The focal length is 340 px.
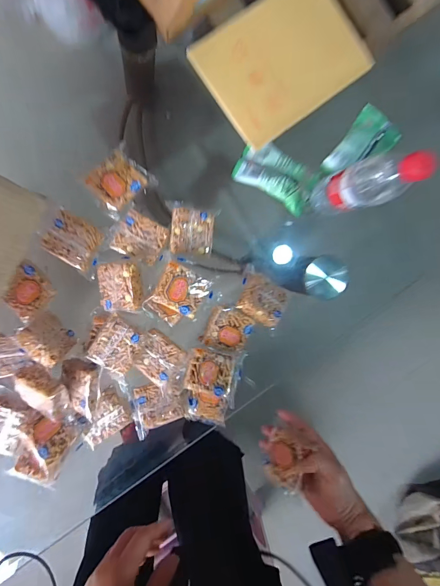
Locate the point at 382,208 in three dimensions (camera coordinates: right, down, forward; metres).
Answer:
(0.675, -0.356, 1.444)

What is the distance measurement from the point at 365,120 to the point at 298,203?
19.9cm

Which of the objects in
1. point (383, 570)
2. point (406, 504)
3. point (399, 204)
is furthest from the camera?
point (399, 204)

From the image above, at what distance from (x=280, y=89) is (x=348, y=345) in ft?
3.904

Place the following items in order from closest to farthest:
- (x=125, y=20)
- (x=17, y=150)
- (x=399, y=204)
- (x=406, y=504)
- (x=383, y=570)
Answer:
1. (x=383, y=570)
2. (x=125, y=20)
3. (x=17, y=150)
4. (x=406, y=504)
5. (x=399, y=204)

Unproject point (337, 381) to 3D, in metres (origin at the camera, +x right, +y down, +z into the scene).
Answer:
(0.510, 0.388, 1.541)

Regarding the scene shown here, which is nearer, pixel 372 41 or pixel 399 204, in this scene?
pixel 372 41

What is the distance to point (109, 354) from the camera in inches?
18.79

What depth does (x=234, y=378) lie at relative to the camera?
536mm

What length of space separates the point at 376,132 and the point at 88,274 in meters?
0.528

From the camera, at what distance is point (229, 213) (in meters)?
1.022

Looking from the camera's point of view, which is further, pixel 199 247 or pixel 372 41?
pixel 372 41

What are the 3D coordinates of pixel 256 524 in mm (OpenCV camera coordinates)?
(100, 651, 991)

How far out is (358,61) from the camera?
0.553 meters

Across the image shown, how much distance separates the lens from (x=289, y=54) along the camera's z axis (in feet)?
1.771

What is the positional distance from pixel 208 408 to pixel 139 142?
2.341 feet

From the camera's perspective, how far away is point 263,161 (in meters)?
0.543

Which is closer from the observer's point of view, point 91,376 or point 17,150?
point 91,376

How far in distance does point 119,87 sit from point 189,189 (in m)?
0.322

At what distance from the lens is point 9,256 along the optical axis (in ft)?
1.155

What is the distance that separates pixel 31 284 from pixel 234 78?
44.5 cm

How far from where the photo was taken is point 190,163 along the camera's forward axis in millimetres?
985

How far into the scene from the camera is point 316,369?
156.2cm
